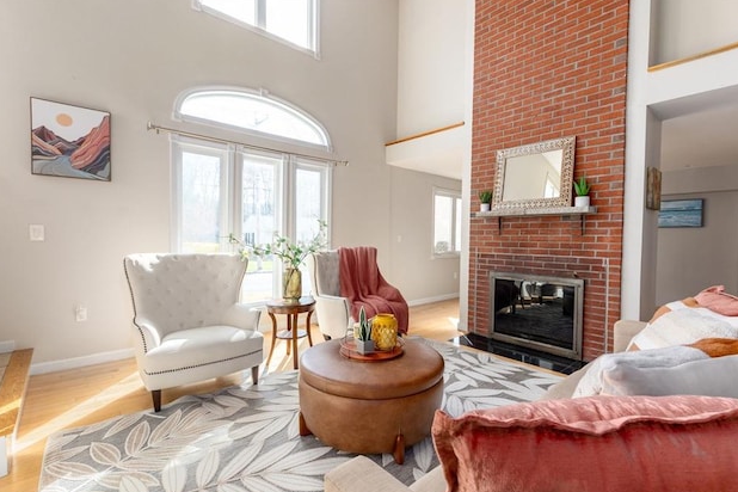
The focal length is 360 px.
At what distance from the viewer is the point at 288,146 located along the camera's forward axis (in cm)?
432

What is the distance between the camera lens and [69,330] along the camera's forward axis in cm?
302

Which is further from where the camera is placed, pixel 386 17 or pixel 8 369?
pixel 386 17

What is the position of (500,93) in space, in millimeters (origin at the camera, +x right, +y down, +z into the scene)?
(1434, -1654, 3974)

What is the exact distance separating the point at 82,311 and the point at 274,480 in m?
2.50

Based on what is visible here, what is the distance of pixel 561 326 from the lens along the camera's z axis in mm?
3519

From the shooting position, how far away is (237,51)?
3951mm

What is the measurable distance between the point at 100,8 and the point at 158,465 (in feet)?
11.9

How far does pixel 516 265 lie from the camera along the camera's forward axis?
3.85 meters

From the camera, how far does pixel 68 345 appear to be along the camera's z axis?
3014 mm

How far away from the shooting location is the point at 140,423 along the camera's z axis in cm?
214

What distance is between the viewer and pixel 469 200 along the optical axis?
4247mm

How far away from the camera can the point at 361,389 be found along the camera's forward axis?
66.3 inches

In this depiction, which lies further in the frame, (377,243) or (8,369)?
(377,243)

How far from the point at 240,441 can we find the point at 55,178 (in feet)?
8.61

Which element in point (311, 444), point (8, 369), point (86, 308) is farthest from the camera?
point (86, 308)

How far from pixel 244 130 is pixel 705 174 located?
6.56m

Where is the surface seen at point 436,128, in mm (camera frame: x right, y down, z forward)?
(944, -1644, 5107)

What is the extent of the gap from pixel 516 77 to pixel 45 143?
433 centimetres

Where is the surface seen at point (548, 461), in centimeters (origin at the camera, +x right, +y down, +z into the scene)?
(26, 31, 52)

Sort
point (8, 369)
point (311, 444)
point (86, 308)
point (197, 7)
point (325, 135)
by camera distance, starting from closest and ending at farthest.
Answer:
point (311, 444)
point (8, 369)
point (86, 308)
point (197, 7)
point (325, 135)

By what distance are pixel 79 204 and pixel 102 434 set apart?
197 cm

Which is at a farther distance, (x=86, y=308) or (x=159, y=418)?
(x=86, y=308)
